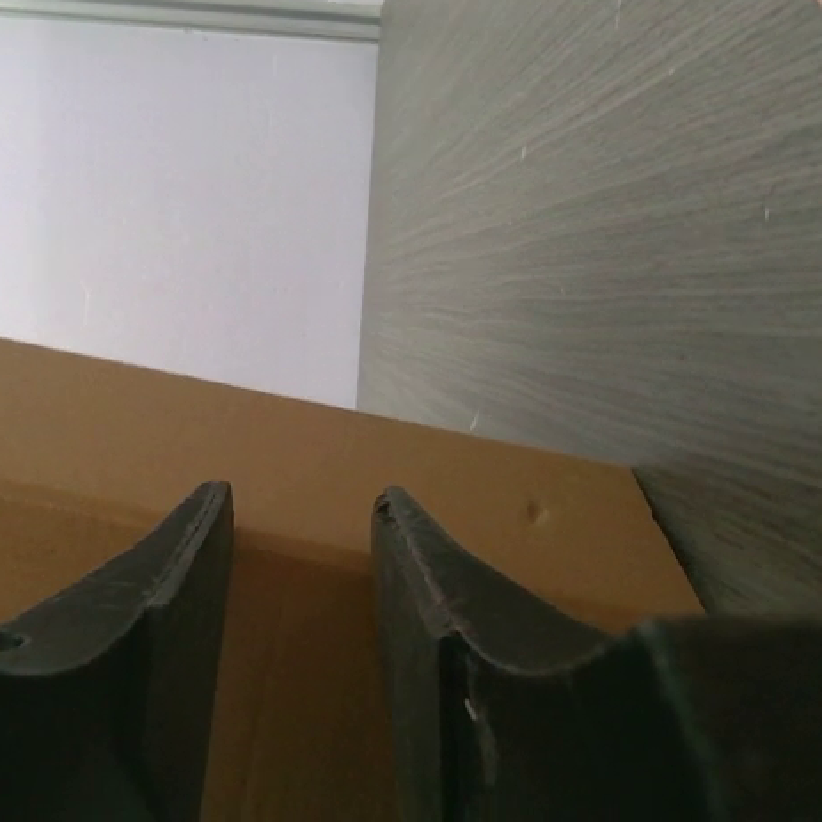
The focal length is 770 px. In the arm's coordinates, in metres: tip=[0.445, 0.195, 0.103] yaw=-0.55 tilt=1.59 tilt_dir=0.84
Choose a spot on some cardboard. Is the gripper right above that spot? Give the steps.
Cardboard: at (15, 467)
Where the gripper would land: (741, 536)
Error right in the image ~ -0.009 m
Error up in the image ~ 0.010 m
Image right, in the arm's axes = (cos(yaw), sin(yaw)) = (cos(-0.55), sin(-0.55)) = (0.853, -0.523)
Image up, in the arm's axes = (-sin(yaw), cos(yaw)) = (0.523, 0.853)
Move = error right * image right + error up * image up = -0.009 * (0.853, -0.523) + 0.010 * (0.523, 0.853) = (-0.002, 0.013) m
Goal = tip + move = (0.445, 0.195) + (-0.002, 0.013) = (0.443, 0.208) m
Length of the move = sqrt((-0.002)**2 + 0.013**2) = 0.013 m
Lined up (within 0.02 m)? 0.013 < 0.02, so yes
